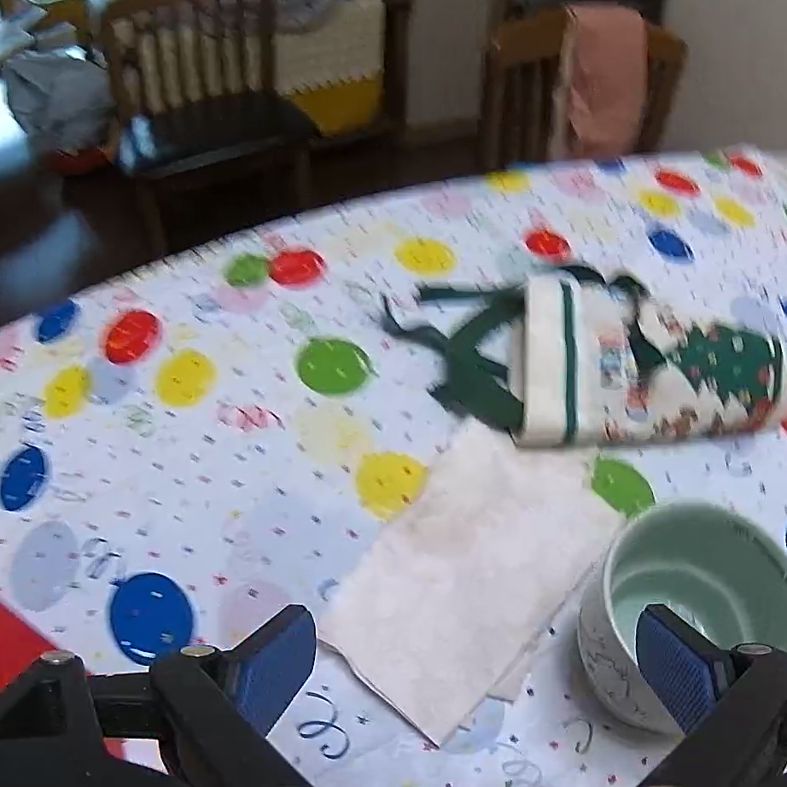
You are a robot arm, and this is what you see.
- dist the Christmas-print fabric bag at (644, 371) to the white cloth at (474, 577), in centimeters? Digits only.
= 14.3
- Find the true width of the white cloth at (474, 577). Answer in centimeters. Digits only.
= 8.8
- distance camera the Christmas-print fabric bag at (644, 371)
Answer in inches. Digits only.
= 13.1
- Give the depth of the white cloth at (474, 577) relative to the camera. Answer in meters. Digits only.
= 0.293
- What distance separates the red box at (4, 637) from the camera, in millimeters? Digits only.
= 159
